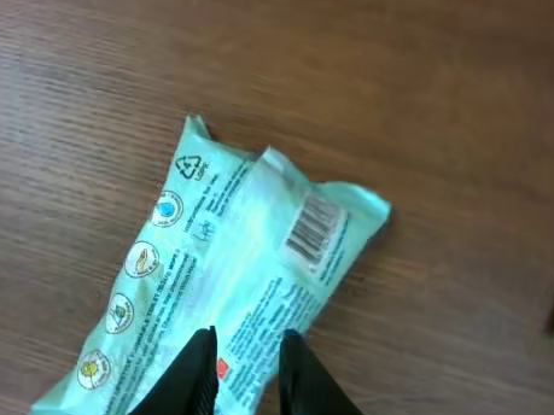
[INFO] distance pixel (296, 370) to the crinkled mint-green packet located at (227, 303): 6.4 centimetres
[INFO] relative depth pixel (424, 270) wrt pixel (296, 370): 8.9 centimetres
[INFO] pixel (424, 270)–pixel (185, 156) distance: 10.4 centimetres
